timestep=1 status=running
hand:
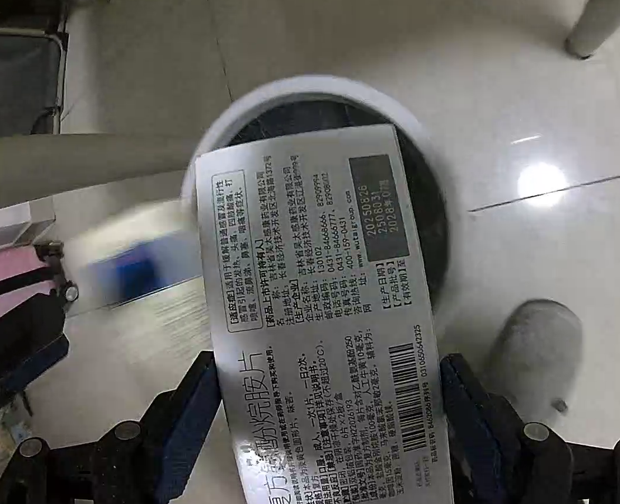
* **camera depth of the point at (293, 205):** 0.116 meters
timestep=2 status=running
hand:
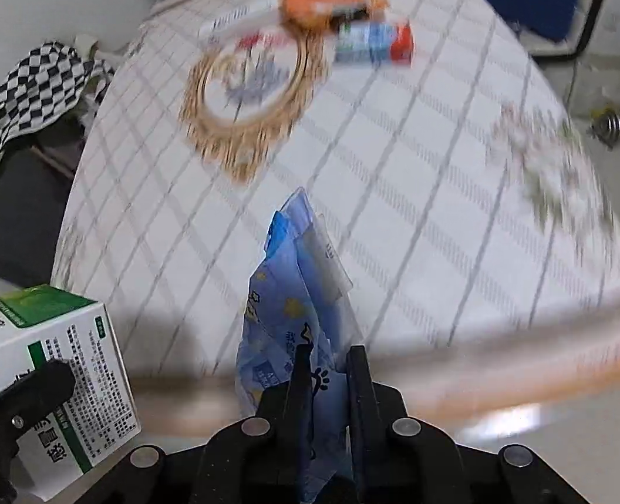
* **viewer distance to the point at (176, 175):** 0.442 meters
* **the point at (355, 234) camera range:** 0.335 meters
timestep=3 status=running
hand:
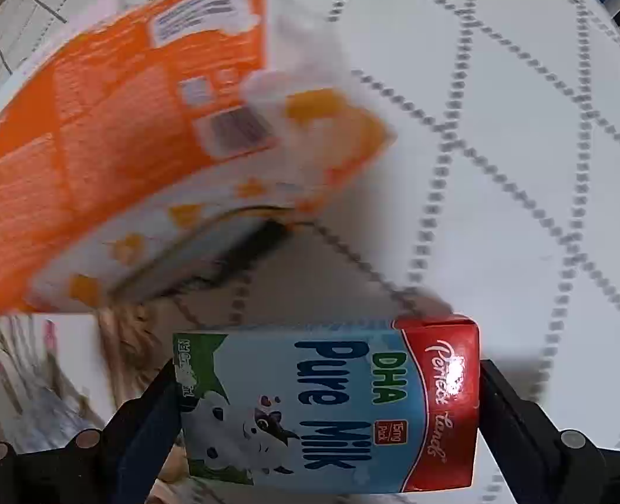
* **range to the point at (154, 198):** 0.091 meters
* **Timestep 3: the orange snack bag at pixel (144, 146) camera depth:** 0.098 meters
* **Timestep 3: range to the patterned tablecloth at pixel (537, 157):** 0.120 meters
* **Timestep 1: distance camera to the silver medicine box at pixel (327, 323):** 0.111 meters
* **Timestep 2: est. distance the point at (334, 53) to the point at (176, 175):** 0.267 meters
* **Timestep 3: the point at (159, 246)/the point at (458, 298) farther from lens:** the point at (458, 298)
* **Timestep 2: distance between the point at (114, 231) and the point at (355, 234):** 0.325 meters
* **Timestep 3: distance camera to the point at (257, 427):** 0.092 meters
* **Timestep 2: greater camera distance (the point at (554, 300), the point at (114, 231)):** the point at (114, 231)
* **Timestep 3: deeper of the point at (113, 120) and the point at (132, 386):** the point at (132, 386)
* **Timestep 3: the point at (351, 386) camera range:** 0.088 meters
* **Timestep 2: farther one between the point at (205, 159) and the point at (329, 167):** the point at (205, 159)
